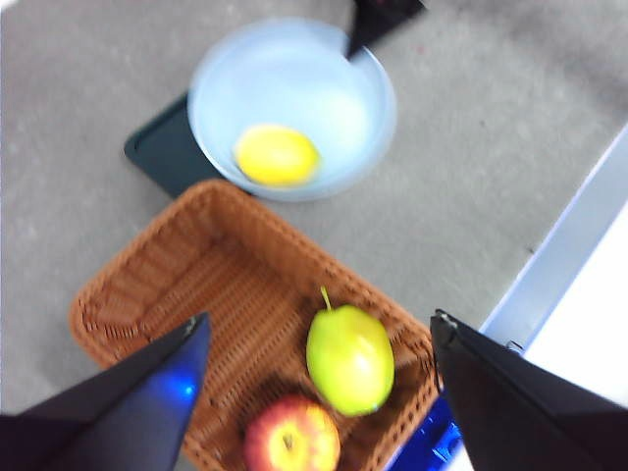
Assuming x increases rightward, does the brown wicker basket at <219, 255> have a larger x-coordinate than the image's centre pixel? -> No.
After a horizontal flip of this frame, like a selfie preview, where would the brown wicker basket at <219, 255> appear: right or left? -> Right.
